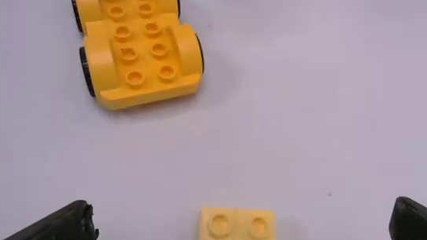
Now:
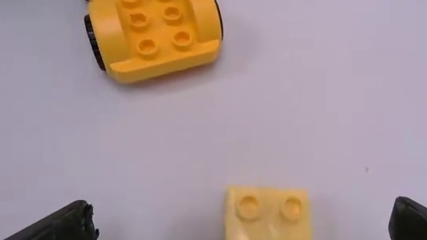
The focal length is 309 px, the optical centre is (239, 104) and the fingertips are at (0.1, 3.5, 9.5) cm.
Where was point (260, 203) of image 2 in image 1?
[230, 221]
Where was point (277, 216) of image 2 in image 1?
[245, 234]
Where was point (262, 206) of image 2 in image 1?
[231, 224]
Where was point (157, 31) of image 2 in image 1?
[145, 64]
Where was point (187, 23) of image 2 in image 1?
[172, 58]
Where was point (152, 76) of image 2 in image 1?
[138, 104]
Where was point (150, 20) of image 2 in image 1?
[138, 54]
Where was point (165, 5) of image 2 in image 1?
[153, 41]
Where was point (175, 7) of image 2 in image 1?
[161, 43]
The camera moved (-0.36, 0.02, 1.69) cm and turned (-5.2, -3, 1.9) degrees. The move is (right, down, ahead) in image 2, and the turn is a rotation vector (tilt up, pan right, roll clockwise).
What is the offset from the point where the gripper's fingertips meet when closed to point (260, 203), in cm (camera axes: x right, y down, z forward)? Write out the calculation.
Match in image 1: (230, 221)
Lens distortion: small
With the camera's turn undone = (230, 221) rotated by (5.2, 3, -1.9) degrees = (250, 190)
Disparity in y = 190 - 203 = -13 px
Pixels from centre = 190 - 104 = 86 px
Depth = (focal length * move down - pixels from centre * move ahead) / disparity = (309 * 0.02 - 86 * 1.69) / (-13) = (6.18 - 145.34) / (-13) = -139.16 / (-13) = 10.7 cm
Right of the camera = (x - centre x) * depth / focal length = (260 - 239) * 10.7 / 309 = 0.7 cm
Down from the camera = (y - centre y) * depth / focal length = (203 - 104) * 10.7 / 309 = 3.4 cm
Offset = (right, down, depth) - fingertips = (0.7, 3.4, 10.7) - (0.1, 3.5, 9.5) = (0.6, -0.1, 1.2) cm
Would the fingertips close on that exact spot? maybe
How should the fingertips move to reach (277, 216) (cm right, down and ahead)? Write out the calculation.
Match in image 1: (245, 234)
Lens distortion: small
With the camera's turn undone = (245, 234) rotated by (5.2, 3, -1.9) degrees = (264, 202)
Disparity in y = 202 - 216 = -14 px
Pixels from centre = 202 - 104 = 98 px
Depth = (focal length * move down - pixels from centre * move ahead) / disparity = (309 * 0.02 - 98 * 1.69) / (-14) = (6.18 - 165.62) / (-14) = -159.44 / (-14) = 11.4 cm
Right of the camera = (x - centre x) * depth / focal length = (277 - 239) * 11.4 / 309 = 1.4 cm
Down from the camera = (y - centre y) * depth / focal length = (216 - 104) * 11.4 / 309 = 4.1 cm
Offset = (right, down, depth) - fingertips = (1.4, 4.1, 11.4) - (0.1, 3.5, 9.5) = (1.3, 0.6, 1.9) cm
Would the fingertips close on that exact spot? maybe
